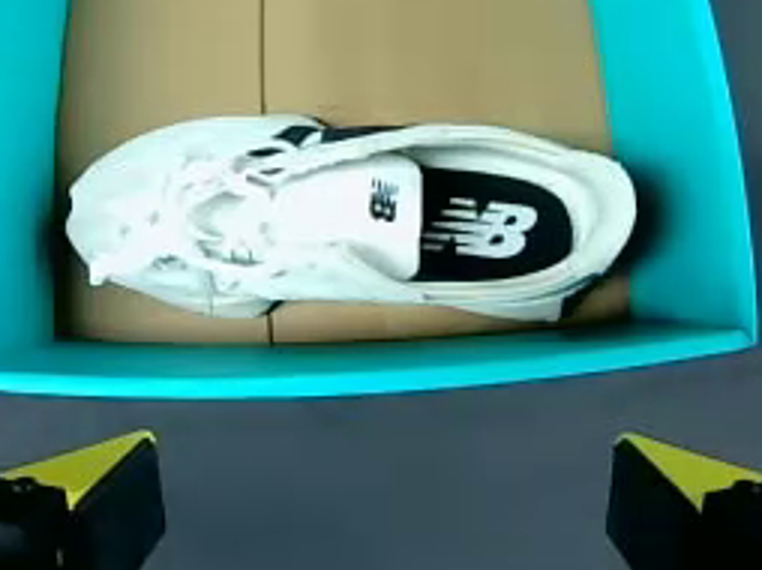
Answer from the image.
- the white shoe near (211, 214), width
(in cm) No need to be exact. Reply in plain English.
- Just about 7 centimetres.
